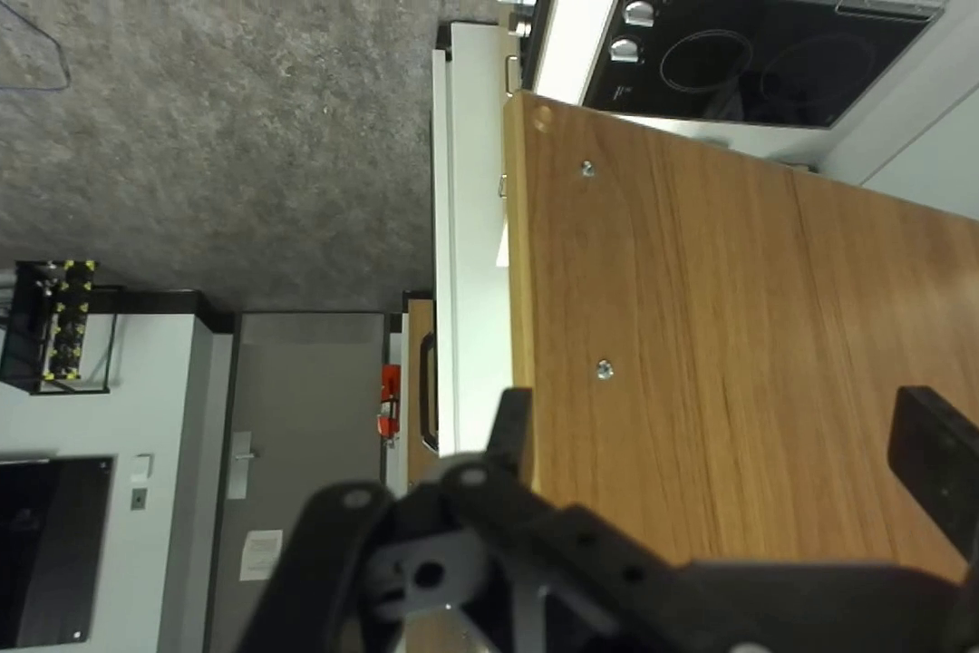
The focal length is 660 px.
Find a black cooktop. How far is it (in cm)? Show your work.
Location: (767, 62)
Opposite edges: (596, 63), (890, 63)
Apparent span = 890 - 596 = 294 px
Real span ≈ 49.6 cm
Distance from the camera = focal length * real span / apparent span = 660 * 49.6 / 294 = 111.3 cm
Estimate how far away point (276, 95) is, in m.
2.471
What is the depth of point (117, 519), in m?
3.811
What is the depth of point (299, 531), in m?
0.100
